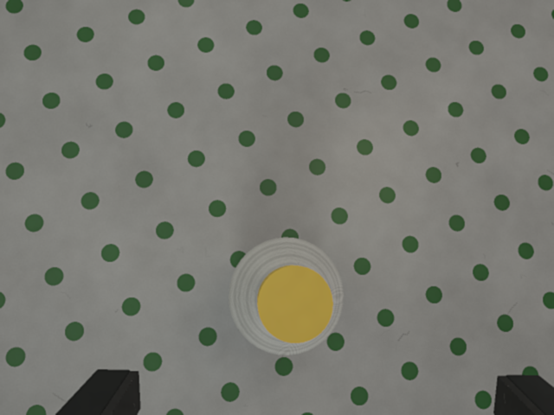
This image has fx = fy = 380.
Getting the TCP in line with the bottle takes 0.7 cm to the left and 0.4 cm up.
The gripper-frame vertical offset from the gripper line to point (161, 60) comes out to 12.6 cm up.
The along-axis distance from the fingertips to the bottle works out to 5.5 cm.
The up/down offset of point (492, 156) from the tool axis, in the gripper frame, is 5.5 cm up.
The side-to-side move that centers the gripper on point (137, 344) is 10.6 cm to the left.
